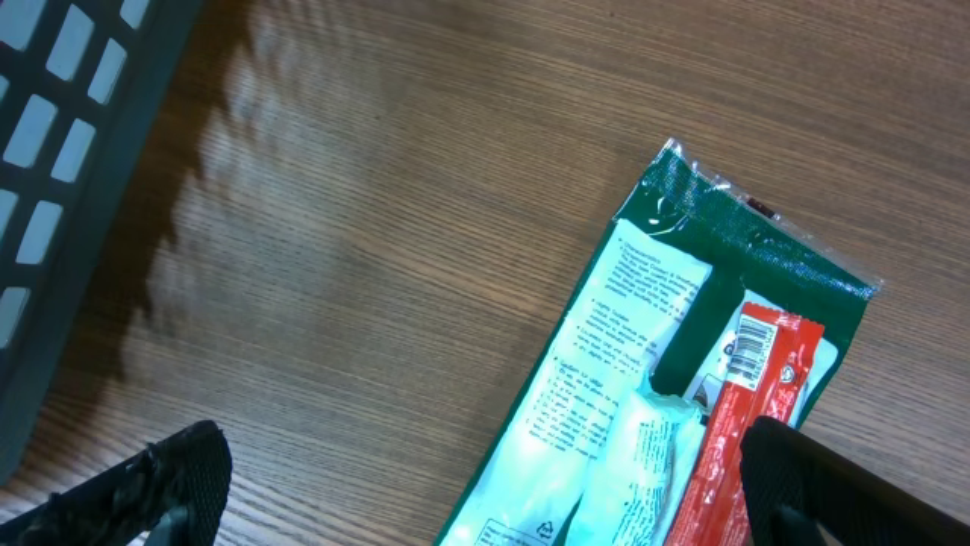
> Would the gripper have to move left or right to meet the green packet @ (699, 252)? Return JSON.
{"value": "right"}
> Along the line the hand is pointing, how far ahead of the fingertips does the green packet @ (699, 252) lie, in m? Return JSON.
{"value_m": 0.155}
